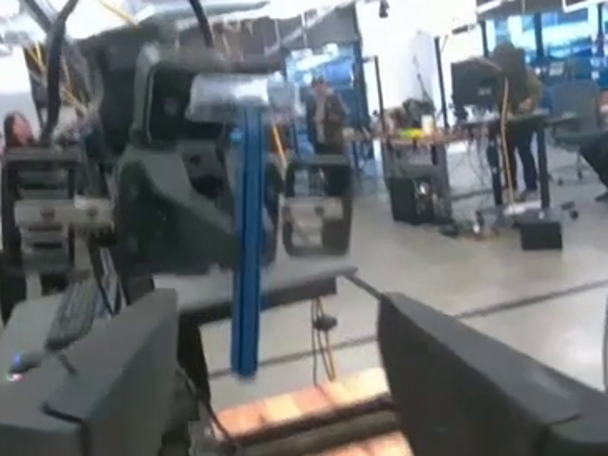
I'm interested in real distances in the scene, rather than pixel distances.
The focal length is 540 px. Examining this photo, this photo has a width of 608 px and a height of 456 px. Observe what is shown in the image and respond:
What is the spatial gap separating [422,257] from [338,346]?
1588mm

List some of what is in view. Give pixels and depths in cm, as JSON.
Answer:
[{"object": "razor", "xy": [250, 232], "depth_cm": 19.6}]

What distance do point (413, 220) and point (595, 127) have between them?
1699 millimetres

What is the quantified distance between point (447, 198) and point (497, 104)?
1.004m

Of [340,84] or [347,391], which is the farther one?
[340,84]

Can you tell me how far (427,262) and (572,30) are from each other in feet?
9.294

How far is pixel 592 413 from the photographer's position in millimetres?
65

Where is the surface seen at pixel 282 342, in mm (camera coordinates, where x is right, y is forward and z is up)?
(-136, 3167, -665)

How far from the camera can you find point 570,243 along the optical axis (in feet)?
13.928

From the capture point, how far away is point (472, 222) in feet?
15.744

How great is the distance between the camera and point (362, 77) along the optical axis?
216.14 inches

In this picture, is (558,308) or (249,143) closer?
(249,143)

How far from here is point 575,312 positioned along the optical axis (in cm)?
313.5

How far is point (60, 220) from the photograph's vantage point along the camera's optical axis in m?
0.240

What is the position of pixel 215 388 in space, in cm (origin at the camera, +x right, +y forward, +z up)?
(-46.1, 275.4, -82.8)

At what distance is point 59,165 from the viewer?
9.59 inches

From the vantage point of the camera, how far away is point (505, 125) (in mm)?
4392
